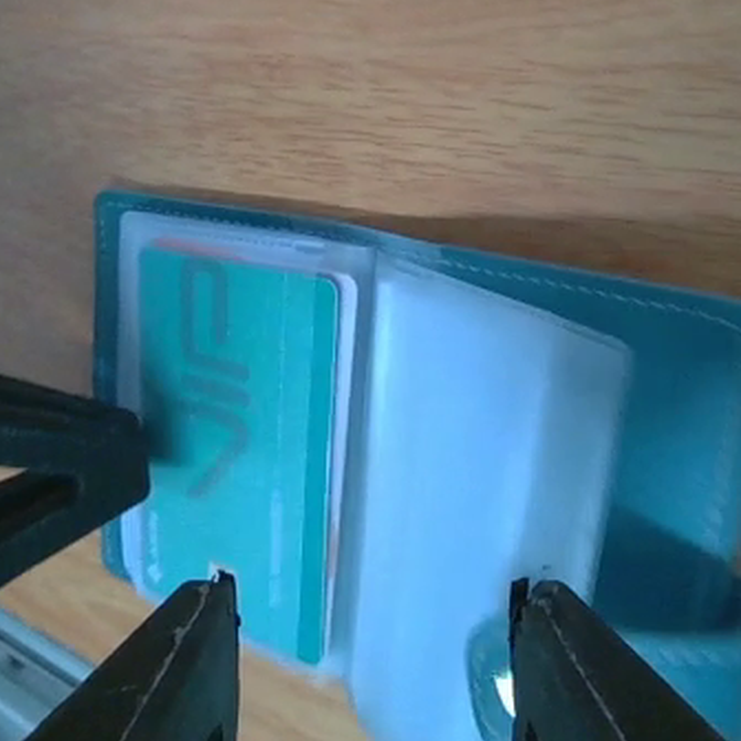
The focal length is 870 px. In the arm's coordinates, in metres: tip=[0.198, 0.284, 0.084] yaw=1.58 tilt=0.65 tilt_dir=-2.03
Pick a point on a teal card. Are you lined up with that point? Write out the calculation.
Teal card: pixel (239, 336)
Where the gripper would land, going straight down: (552, 492)
Error right in the image ≈ -0.074 m
Error up in the image ≈ 0.015 m
Image right, in the arm's axes = (cos(yaw), sin(yaw)) = (cos(1.58), sin(1.58)) = (-0.009, 1.000)
Image up, in the arm's axes = (-sin(yaw), cos(yaw)) = (-1.000, -0.009)
Move = error right × image right + error up × image up = -0.074 × (-0.009, 1.000) + 0.015 × (-1.000, -0.009) = (-0.014, -0.074) m
Target = tip + move = (0.198, 0.284) + (-0.014, -0.074) = (0.184, 0.210) m
Distance to move = √((-0.014)² + (-0.074)²) = 0.075 m
Lined up (within 0.02 m)? 0.075 ≥ 0.02, so no
